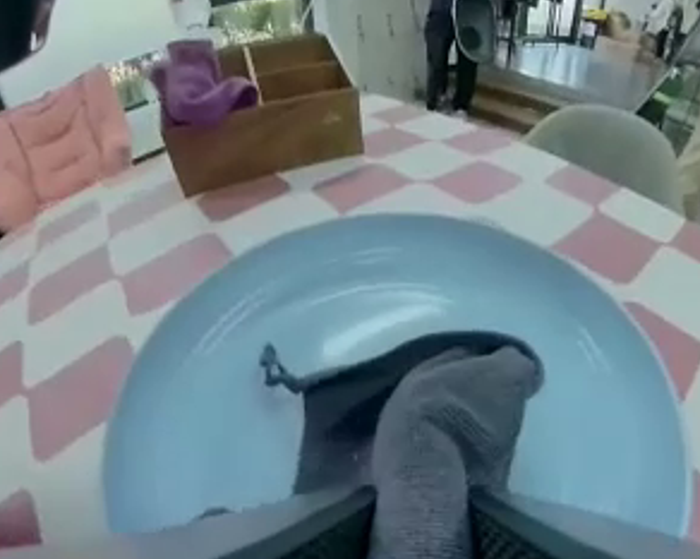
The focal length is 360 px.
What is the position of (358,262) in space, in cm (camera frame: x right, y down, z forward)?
(0.5, -1.1, 23.1)

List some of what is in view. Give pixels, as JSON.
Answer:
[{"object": "dark grey cloth", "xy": [399, 430]}]

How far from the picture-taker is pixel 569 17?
457.9 centimetres

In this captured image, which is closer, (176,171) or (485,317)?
(485,317)

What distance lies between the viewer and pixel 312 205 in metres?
0.327

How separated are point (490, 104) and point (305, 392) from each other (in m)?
3.307

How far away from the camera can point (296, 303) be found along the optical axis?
0.224 m

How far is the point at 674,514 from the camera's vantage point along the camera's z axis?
0.270 ft

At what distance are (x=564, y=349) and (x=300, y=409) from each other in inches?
5.69

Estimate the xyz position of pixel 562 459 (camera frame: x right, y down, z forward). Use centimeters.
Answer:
(9.5, 8.3, 13.4)

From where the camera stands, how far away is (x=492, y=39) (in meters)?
2.146

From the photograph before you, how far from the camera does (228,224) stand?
1.055ft

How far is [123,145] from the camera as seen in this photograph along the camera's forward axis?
1.335 metres

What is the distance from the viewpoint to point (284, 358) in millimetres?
203

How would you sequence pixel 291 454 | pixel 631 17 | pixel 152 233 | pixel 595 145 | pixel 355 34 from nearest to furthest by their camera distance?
pixel 291 454
pixel 152 233
pixel 595 145
pixel 355 34
pixel 631 17

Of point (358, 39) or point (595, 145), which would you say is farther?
point (358, 39)

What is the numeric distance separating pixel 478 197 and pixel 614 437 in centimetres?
23.5

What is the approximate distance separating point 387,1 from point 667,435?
344.7cm
